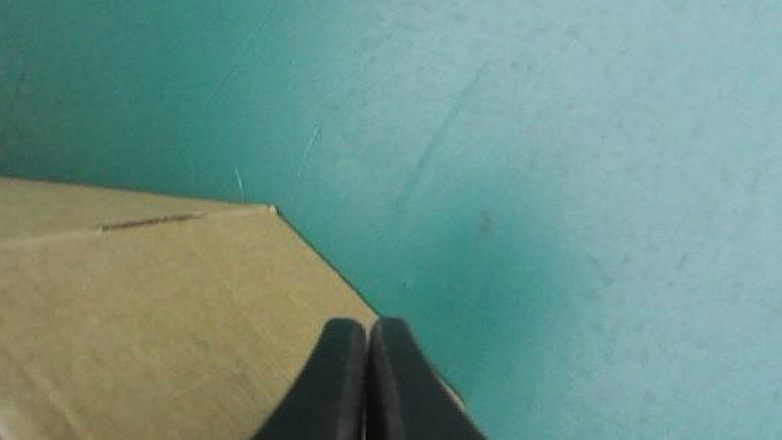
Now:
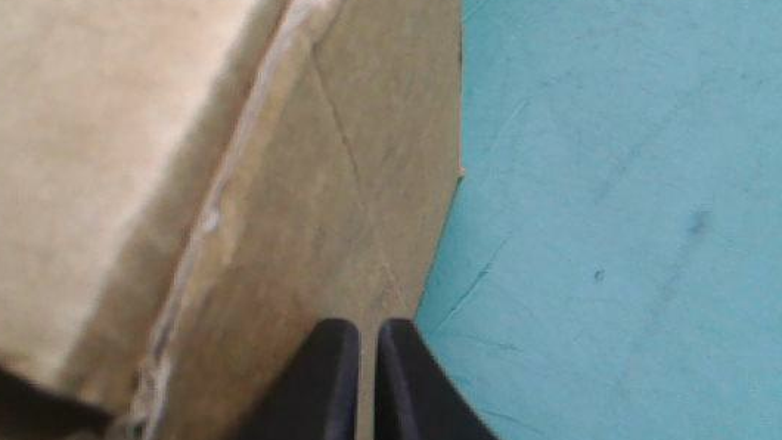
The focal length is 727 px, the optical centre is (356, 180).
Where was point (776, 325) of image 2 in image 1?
[558, 302]
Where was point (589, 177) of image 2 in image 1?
[386, 196]
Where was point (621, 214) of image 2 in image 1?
[419, 226]
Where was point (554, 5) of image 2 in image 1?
[328, 19]
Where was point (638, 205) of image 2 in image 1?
[432, 215]
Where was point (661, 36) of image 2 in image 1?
[433, 34]
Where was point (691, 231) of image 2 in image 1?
[479, 230]
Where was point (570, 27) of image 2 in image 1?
[347, 41]
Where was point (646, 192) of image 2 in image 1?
[438, 201]
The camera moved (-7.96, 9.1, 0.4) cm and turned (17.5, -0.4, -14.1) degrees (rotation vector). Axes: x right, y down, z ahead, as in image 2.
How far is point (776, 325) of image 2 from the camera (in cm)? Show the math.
Same point in image 1: (558, 302)
Lens distortion: small
Without the rotation = (558, 302) rotated by (-17.5, 0.4, 14.1) degrees = (518, 604)
Disparity in y = 604 − 325 = 279 px
Pixels from centre = 604 − 180 = 424 px
Depth = (focal length × move down − pixels from centre × move ahead) / disparity = (727 × 9.1 − 424 × 0.4) / 279 = (6615.7 − 169.6) / 279 = 6446.1 / 279 = 23.1 cm
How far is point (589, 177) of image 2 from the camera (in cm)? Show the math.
Same point in image 1: (386, 196)
Lens distortion: small
Without the rotation = (386, 196) rotated by (-17.5, 0.4, 14.1) degrees = (359, 433)
Disparity in y = 433 − 177 = 256 px
Pixels from centre = 433 − 180 = 253 px
Depth = (focal length × move down − pixels from centre × move ahead) / disparity = (727 × 9.1 − 253 × 0.4) / 256 = (6615.7 − 101.2) / 256 = 6514.5 / 256 = 25.4 cm
